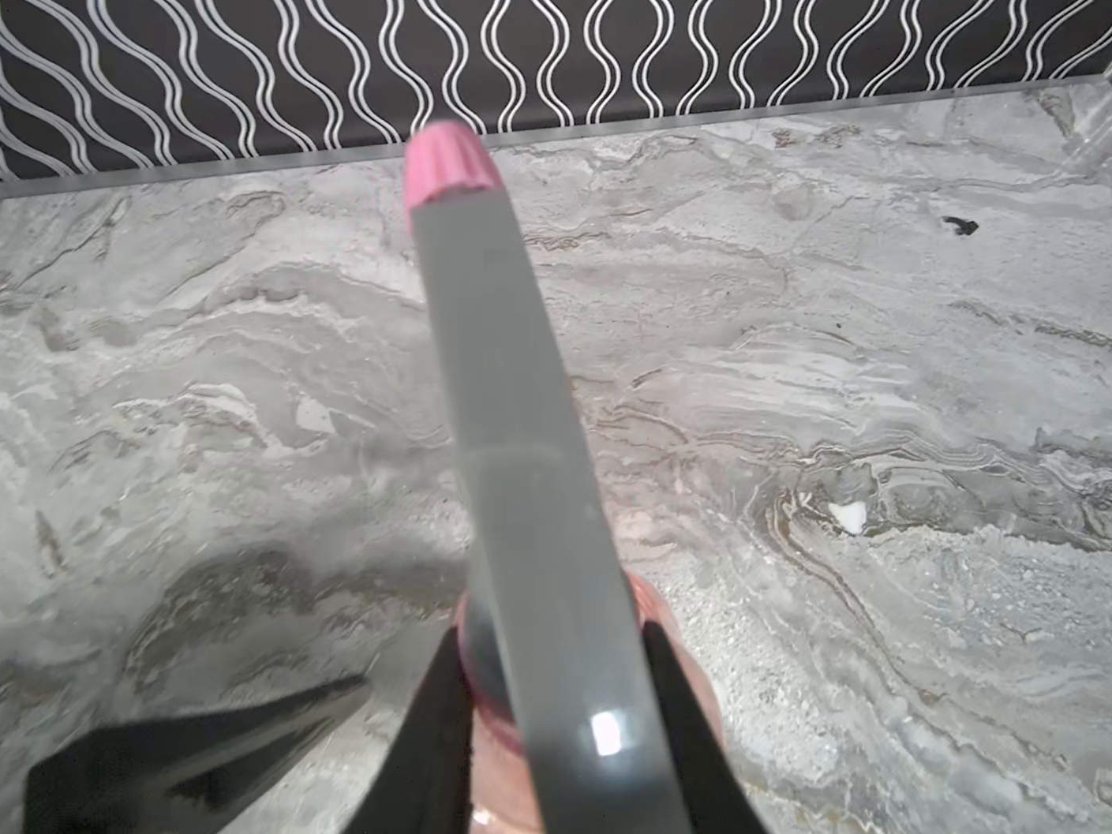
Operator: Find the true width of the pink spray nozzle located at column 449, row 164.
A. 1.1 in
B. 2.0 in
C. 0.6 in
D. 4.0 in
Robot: C
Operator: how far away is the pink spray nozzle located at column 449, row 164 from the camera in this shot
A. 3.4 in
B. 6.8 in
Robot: A
